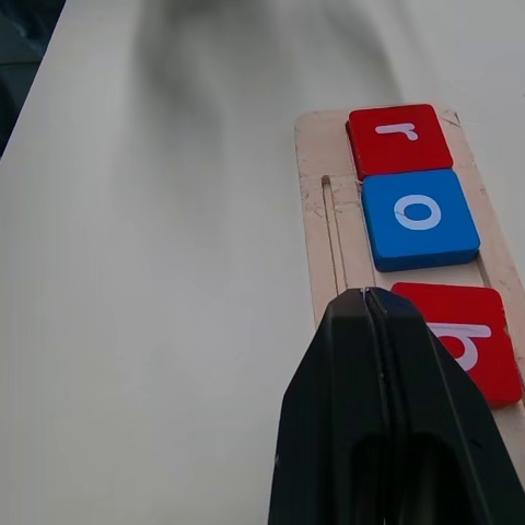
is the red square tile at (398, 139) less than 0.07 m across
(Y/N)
Y
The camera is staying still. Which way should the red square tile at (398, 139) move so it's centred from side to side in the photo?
left
